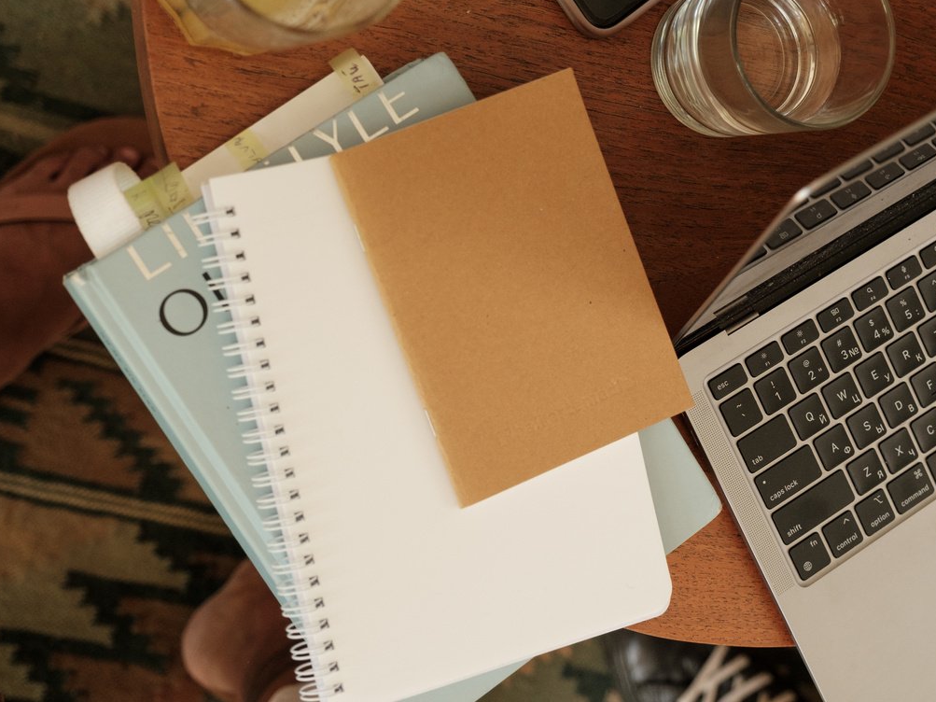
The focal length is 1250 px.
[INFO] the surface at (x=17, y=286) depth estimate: 36in
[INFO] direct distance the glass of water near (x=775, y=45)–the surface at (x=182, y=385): 12in
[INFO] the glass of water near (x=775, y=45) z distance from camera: 23in
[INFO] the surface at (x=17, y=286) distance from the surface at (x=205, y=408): 18in
